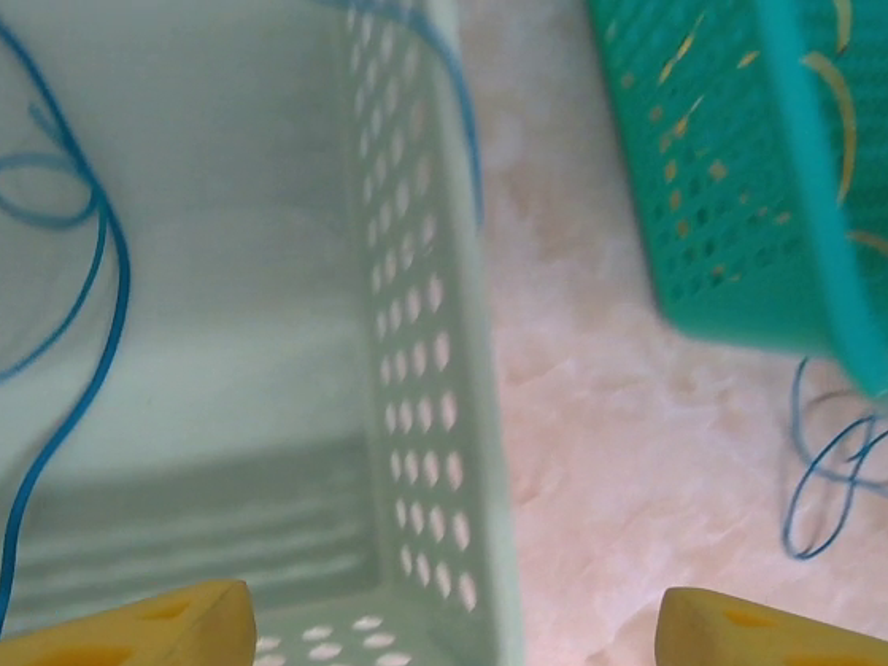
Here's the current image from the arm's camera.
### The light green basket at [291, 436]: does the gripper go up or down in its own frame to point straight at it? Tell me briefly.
Move down.

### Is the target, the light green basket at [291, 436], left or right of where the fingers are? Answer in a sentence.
Measured against the claw, the light green basket at [291, 436] lies left.

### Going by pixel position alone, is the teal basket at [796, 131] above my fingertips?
Yes.

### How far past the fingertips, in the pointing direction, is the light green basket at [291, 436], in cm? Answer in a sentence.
The forward distance from the fingertips along the gripper's axis to the light green basket at [291, 436] is 10.6 centimeters.

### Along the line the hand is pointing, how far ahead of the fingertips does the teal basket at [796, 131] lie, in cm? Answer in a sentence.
The axial distance from the jaws to the teal basket at [796, 131] is 9.3 centimeters.

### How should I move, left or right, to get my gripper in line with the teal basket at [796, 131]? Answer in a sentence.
Measured against the claw, the teal basket at [796, 131] lies right.

